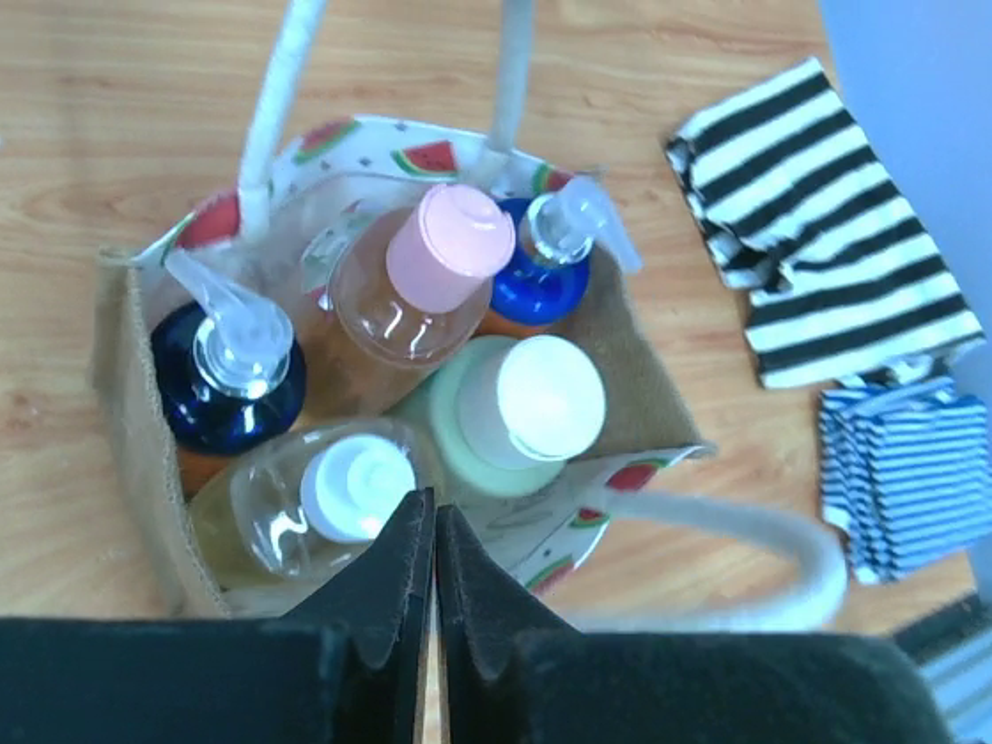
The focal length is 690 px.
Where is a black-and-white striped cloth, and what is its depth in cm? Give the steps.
Pixel: (805, 220)
Edge pixels: (746, 91), (878, 368)
Apparent size = sqrt((878 - 746)^2 + (368 - 91)^2) = 307 px
True size: about 25.2 cm
Depth = focal length * true size / apparent size = 690 * 25.2 / 307 = 56.6 cm
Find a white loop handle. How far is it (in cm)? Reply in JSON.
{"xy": [509, 114], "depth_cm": 27.5}
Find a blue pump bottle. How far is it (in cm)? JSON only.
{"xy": [231, 367], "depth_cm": 21.8}
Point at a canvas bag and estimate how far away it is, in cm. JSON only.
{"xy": [280, 222], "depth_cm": 25.8}
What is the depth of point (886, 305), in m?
0.582
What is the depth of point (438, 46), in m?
0.452
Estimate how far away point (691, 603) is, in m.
0.470
